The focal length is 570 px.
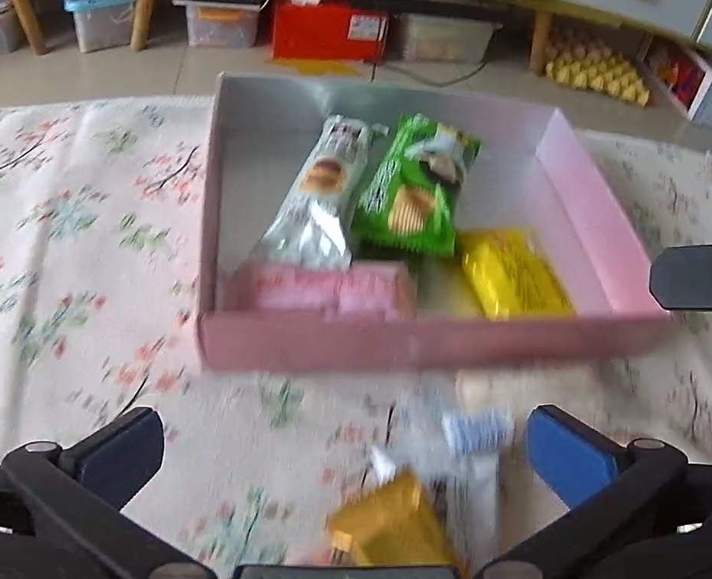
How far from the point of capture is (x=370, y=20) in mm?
1016

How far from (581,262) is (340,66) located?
0.842m

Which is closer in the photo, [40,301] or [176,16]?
[40,301]

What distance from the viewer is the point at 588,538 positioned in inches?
2.64

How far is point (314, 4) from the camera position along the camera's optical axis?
982mm

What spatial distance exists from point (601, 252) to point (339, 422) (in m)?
0.208

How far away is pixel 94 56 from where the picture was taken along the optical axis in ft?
3.285

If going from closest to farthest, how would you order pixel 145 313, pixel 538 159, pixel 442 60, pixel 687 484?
pixel 687 484 < pixel 145 313 < pixel 538 159 < pixel 442 60

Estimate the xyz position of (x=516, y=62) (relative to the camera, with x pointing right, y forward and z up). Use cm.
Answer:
(37.0, 119.4, 51.8)

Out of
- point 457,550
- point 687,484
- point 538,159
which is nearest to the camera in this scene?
point 687,484

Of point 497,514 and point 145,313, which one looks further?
point 145,313

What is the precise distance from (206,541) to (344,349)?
0.104 metres

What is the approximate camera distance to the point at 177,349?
26.5 cm

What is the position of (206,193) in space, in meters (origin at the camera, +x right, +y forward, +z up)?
(-0.073, 0.270, 0.047)

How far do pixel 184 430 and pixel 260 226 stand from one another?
130mm

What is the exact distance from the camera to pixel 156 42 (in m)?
1.051

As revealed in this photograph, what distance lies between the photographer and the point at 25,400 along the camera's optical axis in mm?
232

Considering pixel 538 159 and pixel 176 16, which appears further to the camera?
pixel 176 16

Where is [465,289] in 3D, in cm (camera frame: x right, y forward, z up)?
(6.2, 31.8, 0.0)

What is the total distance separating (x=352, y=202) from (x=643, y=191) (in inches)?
10.61

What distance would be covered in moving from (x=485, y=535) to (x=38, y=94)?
41.56 inches

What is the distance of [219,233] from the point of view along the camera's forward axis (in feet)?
1.011

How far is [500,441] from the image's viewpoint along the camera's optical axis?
0.245 metres
